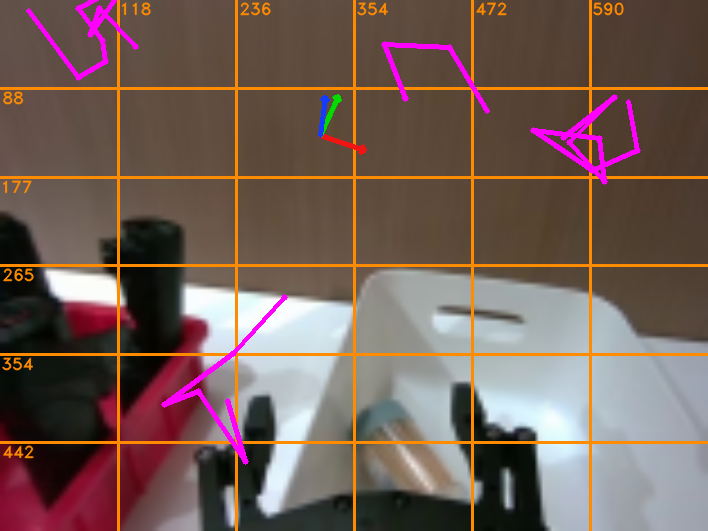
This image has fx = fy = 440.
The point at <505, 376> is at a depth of 38.1 cm.
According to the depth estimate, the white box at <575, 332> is 34.7 cm from the camera.
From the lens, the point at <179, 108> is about 45.2 cm away.
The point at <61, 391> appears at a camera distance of 22.3 cm.
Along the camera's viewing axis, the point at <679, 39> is 35.0 cm out.
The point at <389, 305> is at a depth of 36.9 cm.
